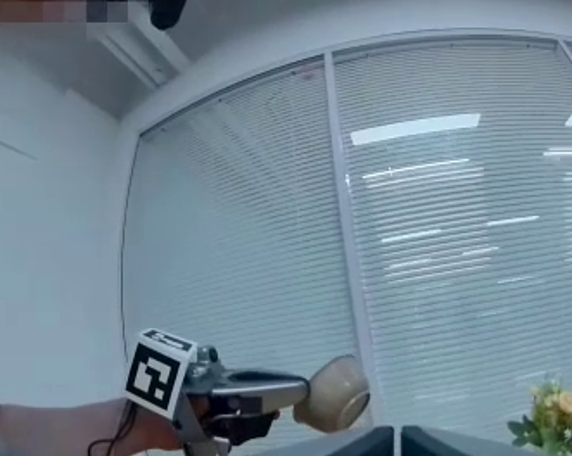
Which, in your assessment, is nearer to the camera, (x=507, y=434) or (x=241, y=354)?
(x=507, y=434)

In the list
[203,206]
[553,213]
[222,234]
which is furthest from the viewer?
[203,206]

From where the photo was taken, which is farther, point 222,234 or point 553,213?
point 222,234

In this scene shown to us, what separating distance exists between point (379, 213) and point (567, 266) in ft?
2.11

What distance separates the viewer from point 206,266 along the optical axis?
1030mm

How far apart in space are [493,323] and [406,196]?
48.9cm

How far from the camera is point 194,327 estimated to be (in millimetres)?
978

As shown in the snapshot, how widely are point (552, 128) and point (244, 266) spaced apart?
123.7cm

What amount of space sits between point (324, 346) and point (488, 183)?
75.0 cm

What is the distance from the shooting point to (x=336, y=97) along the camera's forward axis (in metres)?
1.04

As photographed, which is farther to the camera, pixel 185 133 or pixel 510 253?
pixel 185 133

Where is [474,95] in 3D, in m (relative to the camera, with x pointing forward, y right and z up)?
(0.808, 0.643, 0.555)

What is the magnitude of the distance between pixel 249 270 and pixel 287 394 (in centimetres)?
70.4

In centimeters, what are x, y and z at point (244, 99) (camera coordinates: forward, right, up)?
(126.5, -21.2, 58.6)

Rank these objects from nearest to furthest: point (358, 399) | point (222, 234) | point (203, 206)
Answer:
point (358, 399) → point (222, 234) → point (203, 206)

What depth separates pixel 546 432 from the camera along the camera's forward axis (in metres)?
0.17

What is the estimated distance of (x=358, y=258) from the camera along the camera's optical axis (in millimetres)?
784

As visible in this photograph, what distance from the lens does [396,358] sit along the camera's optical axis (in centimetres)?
63.9

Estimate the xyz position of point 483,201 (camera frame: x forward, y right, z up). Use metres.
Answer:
(0.670, 0.592, 0.119)

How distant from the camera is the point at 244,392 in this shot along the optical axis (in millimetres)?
240

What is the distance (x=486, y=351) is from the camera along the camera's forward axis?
1.716 ft

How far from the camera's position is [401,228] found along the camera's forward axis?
2.483ft

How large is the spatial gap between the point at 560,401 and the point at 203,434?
0.50m
